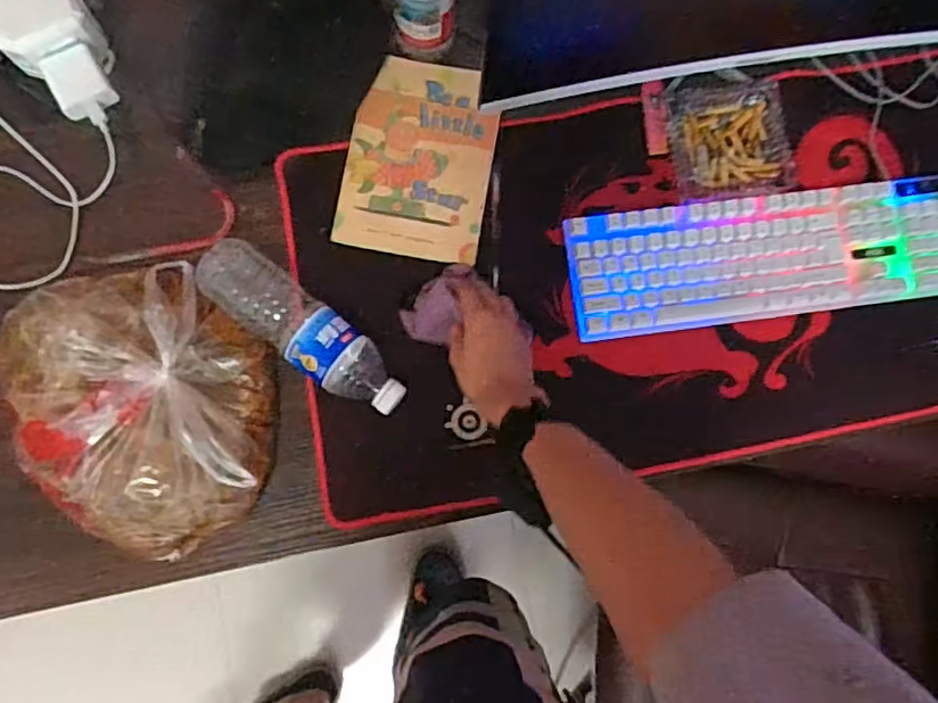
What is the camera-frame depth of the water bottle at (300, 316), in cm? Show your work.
Edge pixels: (204, 252), (397, 406)
True size parallel to the image plane ≈ 23.7 cm
Size in pixels = √((397 − 204)² + (406 − 252)²) = 247 px
Focal length ≈ 690 px
Depth = focal length × true size / size in pixels = 690 × 23.7 / 247 = 66.2 cm
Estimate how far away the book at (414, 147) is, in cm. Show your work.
Edge pixels: (435, 63), (400, 255)
True size parallel to the image plane ≈ 20.3 cm
Size in pixels = √((435 − 400)² + (255 − 63)²) = 195 px
Depth = focal length × true size / size in pixels = 690 × 20.3 / 195 = 71.8 cm
